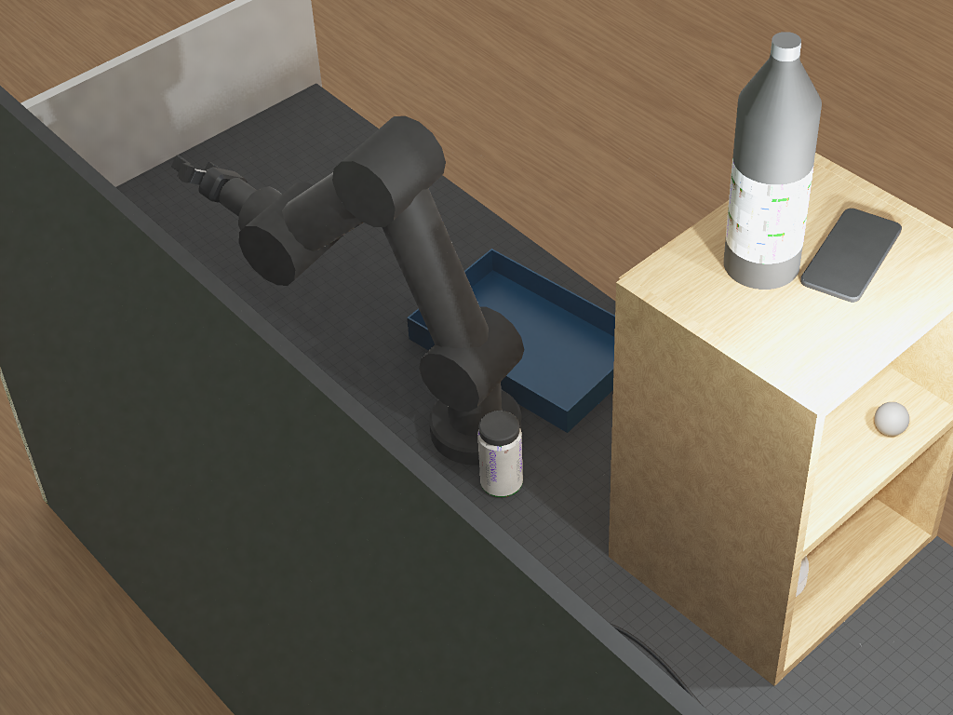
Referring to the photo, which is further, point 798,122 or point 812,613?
point 812,613

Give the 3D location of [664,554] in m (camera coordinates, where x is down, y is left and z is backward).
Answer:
(0.256, -0.245, -2.180)

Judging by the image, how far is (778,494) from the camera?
6.270 feet

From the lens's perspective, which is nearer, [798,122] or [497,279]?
[798,122]

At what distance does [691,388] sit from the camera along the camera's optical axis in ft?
6.337

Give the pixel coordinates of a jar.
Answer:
(500, 453)

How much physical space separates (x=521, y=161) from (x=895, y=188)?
2.794 ft

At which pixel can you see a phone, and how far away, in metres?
(851, 255), 1.937 metres

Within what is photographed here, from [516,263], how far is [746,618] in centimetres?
77.7

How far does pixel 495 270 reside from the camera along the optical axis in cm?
270.6

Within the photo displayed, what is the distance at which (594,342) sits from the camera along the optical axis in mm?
2587

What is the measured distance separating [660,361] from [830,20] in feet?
8.334

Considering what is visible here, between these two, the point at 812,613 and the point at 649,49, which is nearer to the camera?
the point at 812,613

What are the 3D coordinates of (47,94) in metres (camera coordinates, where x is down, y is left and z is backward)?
(-0.426, 0.694, -2.712)

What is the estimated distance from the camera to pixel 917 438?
2.079 m

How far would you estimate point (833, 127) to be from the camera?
12.923 ft

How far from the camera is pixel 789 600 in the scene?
201.9 centimetres

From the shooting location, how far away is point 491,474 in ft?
7.685

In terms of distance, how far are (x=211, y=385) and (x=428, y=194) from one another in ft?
1.280
